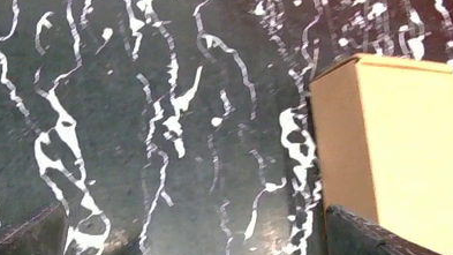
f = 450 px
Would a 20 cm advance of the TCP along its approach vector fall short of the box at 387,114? nope
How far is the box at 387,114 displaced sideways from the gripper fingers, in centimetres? Estimate: 12.3 cm right.
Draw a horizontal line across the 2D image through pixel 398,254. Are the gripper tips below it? Nope.
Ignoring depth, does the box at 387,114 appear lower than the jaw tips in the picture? Nope.
